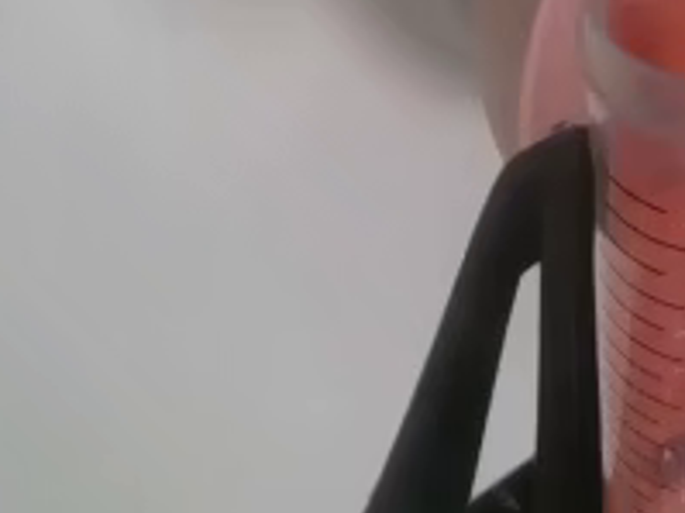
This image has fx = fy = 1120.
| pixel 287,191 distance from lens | 28.3 cm. |
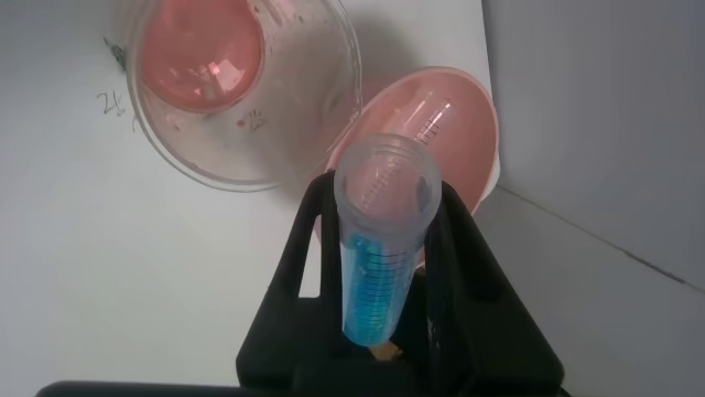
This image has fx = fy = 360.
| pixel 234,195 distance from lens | 24.8 cm. |
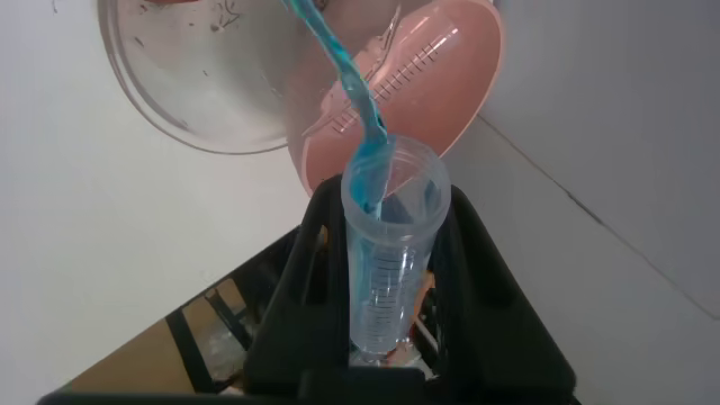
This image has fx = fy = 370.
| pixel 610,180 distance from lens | 32.3 cm. |
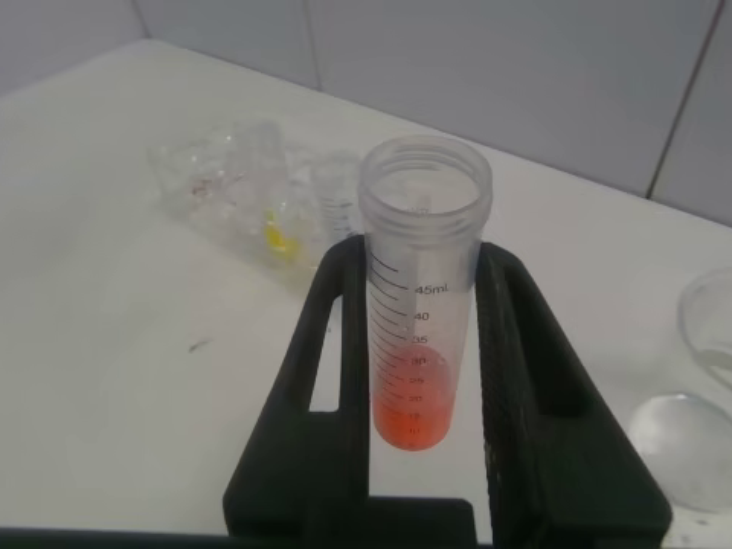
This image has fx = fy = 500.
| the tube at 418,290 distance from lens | 12.1 cm. |
